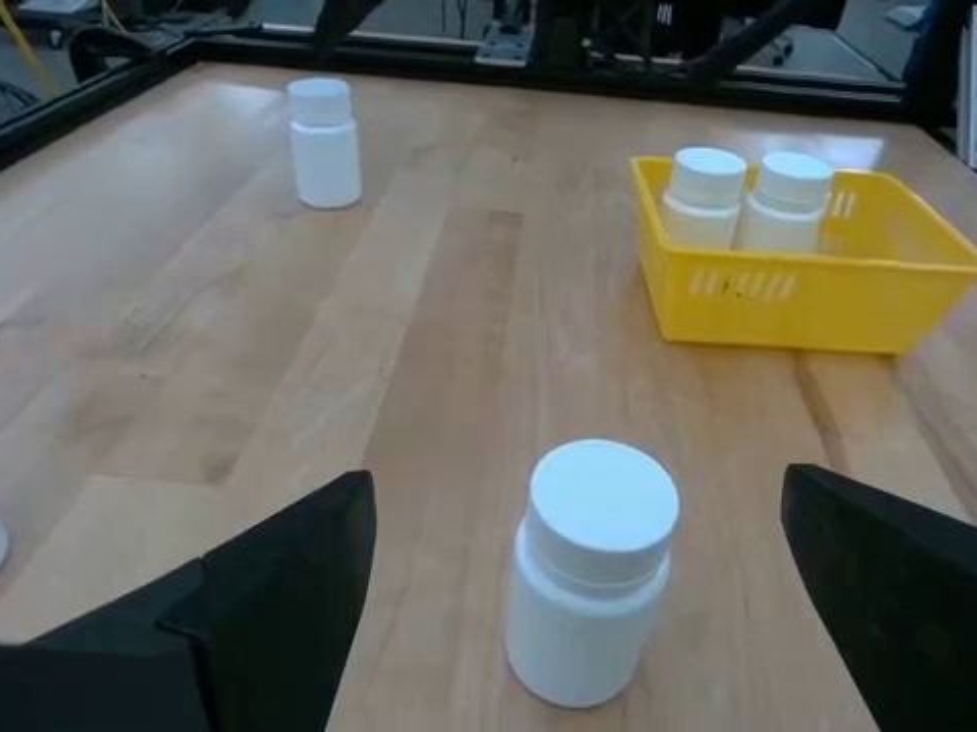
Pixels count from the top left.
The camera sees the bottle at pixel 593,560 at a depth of 14.7 centimeters.
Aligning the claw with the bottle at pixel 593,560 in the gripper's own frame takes 0.7 centimeters right and 3.4 centimeters down.
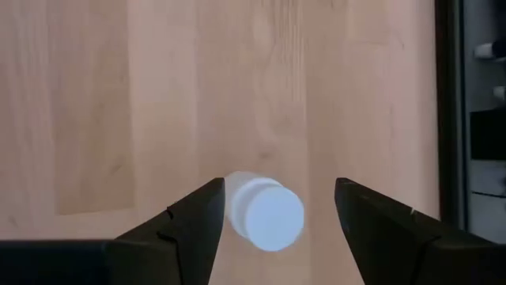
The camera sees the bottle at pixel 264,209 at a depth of 13.5 centimeters.
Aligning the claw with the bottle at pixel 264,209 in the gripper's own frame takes 0.5 centimeters left and 2.4 centimeters down.
